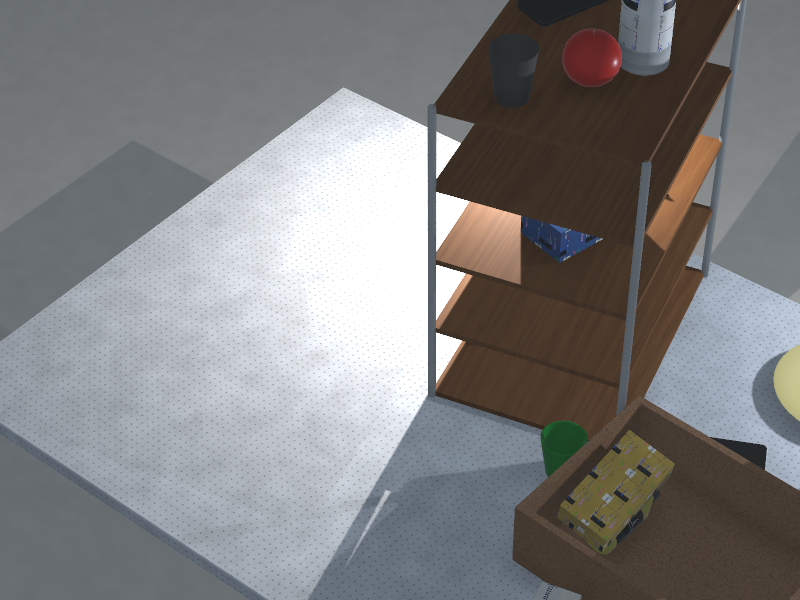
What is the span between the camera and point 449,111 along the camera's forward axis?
100.68 inches

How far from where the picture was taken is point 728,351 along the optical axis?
3030mm

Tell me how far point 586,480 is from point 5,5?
317.8 centimetres

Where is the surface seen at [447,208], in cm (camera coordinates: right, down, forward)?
(8.6, -16.6, 330.7)

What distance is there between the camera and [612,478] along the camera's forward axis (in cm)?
268.7

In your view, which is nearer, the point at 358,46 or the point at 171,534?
the point at 171,534

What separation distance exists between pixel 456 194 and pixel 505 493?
1.592ft

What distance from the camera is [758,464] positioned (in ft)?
9.304

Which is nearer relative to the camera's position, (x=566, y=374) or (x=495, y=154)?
(x=495, y=154)

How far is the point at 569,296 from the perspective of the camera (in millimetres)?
2697

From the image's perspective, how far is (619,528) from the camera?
2.660 m

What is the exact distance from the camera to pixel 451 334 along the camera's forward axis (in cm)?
285.2

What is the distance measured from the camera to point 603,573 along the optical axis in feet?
8.407

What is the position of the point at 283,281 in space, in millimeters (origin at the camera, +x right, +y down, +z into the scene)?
(-203, -32, 3169)

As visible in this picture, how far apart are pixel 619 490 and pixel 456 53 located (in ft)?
8.562

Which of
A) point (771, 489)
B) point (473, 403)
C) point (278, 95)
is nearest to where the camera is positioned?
point (771, 489)

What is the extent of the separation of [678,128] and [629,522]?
599 millimetres

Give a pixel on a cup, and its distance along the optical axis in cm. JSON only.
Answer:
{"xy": [512, 68], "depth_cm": 250.4}
